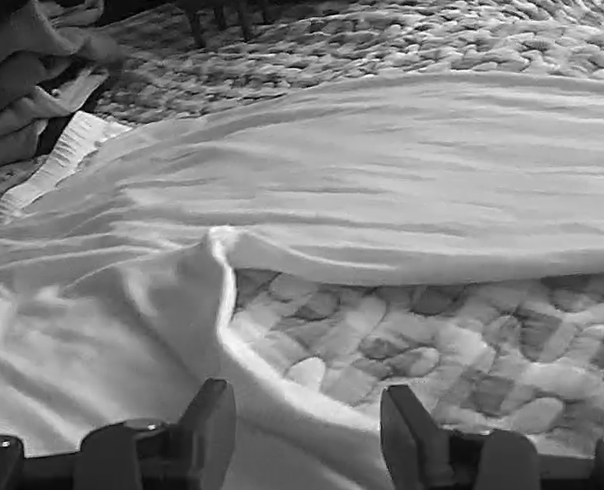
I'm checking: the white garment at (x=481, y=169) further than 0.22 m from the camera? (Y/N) Y.
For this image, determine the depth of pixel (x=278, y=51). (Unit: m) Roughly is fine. 0.54 m.
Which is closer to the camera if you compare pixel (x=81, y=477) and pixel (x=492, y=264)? Pixel (x=81, y=477).
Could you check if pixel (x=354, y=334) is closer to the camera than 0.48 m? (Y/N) Y.
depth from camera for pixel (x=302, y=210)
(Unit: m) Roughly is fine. 0.28 m.
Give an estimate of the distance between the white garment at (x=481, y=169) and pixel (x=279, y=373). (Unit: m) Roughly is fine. 0.13 m.
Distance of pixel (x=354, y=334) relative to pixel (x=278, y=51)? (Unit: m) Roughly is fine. 0.37 m.
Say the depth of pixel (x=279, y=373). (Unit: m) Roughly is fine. 0.22 m.
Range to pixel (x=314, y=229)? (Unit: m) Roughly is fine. 0.27 m.
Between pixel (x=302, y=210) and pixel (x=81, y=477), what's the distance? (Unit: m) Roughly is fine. 0.21 m.
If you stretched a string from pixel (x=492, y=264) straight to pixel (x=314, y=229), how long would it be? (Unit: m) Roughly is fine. 0.07 m.
